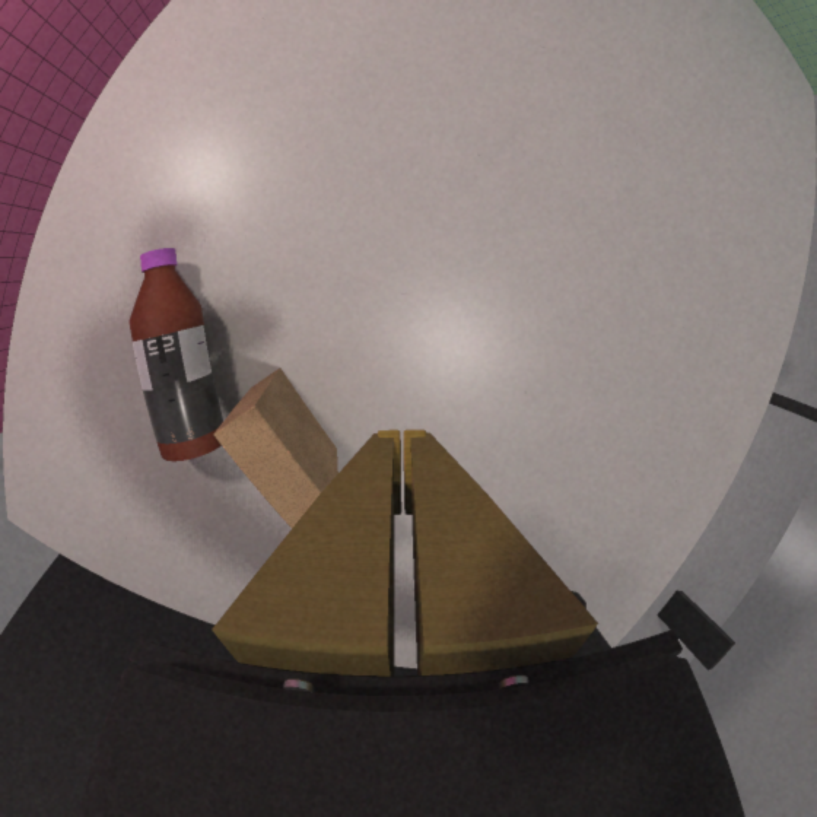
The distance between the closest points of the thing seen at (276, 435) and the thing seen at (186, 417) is 2.3 cm.
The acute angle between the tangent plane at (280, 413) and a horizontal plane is 90 deg.
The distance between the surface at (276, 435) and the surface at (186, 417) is 9.7 cm.
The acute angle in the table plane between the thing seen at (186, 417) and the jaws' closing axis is 85 deg.
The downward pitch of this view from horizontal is 69 deg.
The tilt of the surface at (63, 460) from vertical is 90 deg.
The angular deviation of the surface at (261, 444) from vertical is 90 deg.
